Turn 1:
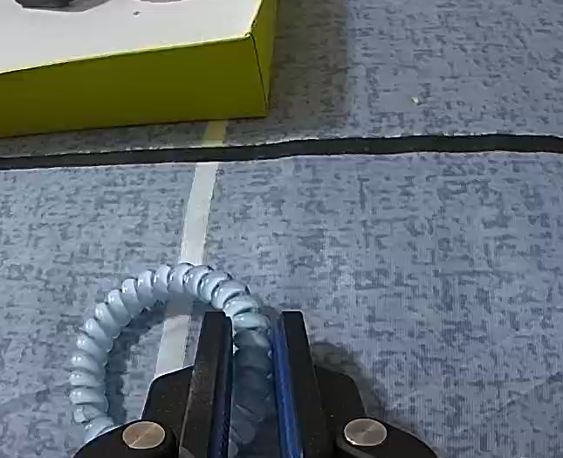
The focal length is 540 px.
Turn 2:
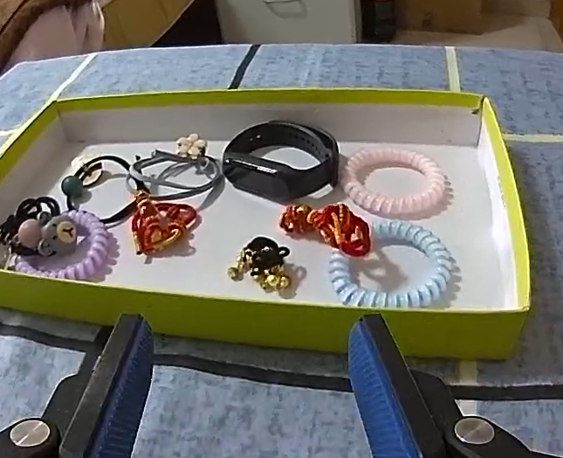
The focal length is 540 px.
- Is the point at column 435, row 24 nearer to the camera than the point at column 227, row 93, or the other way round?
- The point at column 227, row 93
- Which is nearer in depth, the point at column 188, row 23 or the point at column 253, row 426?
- The point at column 253, row 426
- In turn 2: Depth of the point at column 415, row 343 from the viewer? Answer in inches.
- Approx. 8 inches
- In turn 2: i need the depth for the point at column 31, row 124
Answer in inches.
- Approx. 12 inches
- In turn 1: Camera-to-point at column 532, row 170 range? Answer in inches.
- Approx. 6 inches
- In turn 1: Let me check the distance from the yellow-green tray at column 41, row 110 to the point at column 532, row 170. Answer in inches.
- Approx. 6 inches
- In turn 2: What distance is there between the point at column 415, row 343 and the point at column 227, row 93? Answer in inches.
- Approx. 7 inches
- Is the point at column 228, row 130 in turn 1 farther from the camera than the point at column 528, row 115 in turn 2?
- Nope
